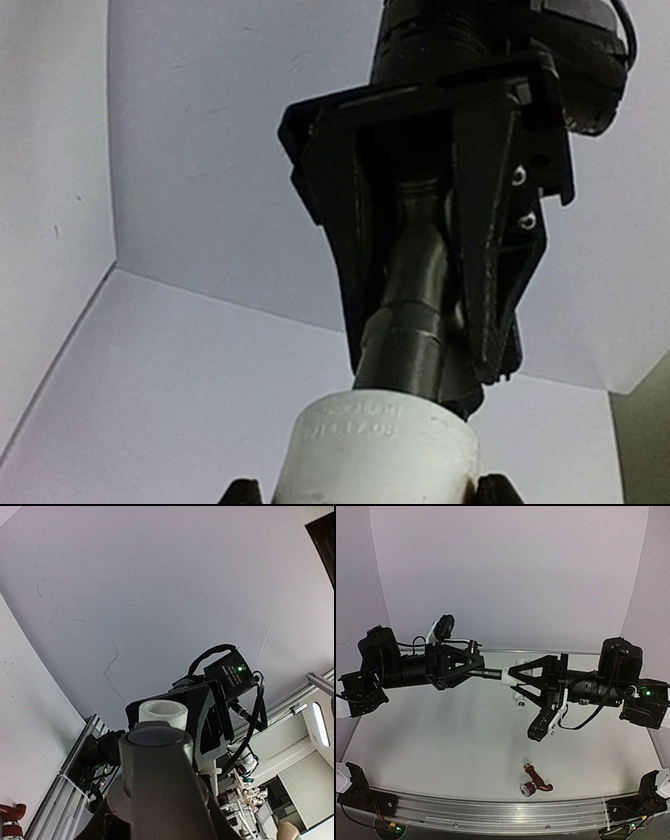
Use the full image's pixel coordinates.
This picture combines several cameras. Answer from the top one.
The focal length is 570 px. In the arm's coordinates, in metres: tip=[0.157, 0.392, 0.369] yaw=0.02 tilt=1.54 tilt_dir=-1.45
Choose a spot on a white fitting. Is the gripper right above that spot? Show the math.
White fitting: at (370, 475)
Going straight down, the gripper lands at: (286, 478)
Offset right in the image ≈ 0.012 m
Offset up in the image ≈ 0.008 m
Image right, in the arm's axes = (cos(yaw), sin(yaw)) = (cos(0.02), sin(0.02)) = (1.000, 0.020)
Image up, in the arm's axes = (-sin(yaw), cos(yaw)) = (-0.020, 1.000)
Move = offset right × image right + offset up × image up = 0.012 × (1.000, 0.020) + 0.008 × (-0.020, 1.000) = (0.012, 0.008) m
Target = tip + move = (0.157, 0.392) + (0.012, 0.008) = (0.169, 0.400) m
Distance to move = √(0.012² + 0.008²) = 0.014 m
Lined up (within 0.02 m)? 0.014 < 0.02, so yes
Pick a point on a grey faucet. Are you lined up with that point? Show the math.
Grey faucet: at (419, 293)
Going straight down, the gripper lands at: (286, 478)
Offset right in the image ≈ 0.015 m
Offset up in the image ≈ -0.054 m, after correcting for the viewing angle (in raw pixels, the point is above the landing spot)
Image right, in the arm's axes = (cos(yaw), sin(yaw)) = (cos(0.02), sin(0.02)) = (1.000, 0.020)
Image up, in the arm's axes = (-sin(yaw), cos(yaw)) = (-0.020, 1.000)
Move = offset right × image right + offset up × image up = 0.015 × (1.000, 0.020) + (-0.054) × (-0.020, 1.000) = (0.016, -0.054) m
Target = tip + move = (0.157, 0.392) + (0.016, -0.054) = (0.173, 0.338) m
Distance to move = √(0.016² + (-0.054)²) = 0.056 m
Lined up (within 0.02 m)? 0.056 ≥ 0.02, so no
